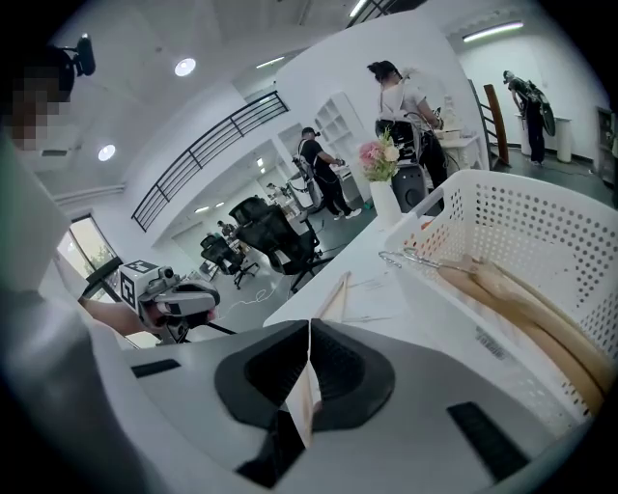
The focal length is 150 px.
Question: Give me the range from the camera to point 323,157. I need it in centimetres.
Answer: 193.2 centimetres.

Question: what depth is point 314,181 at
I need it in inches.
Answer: 85.8 inches.

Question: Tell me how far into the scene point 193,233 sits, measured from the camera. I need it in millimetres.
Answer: 4109 millimetres.

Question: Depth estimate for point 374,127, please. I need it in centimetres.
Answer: 172.9 centimetres.

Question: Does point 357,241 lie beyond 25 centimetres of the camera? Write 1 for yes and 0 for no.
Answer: 1

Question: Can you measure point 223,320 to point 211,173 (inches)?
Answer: 150.3 inches.

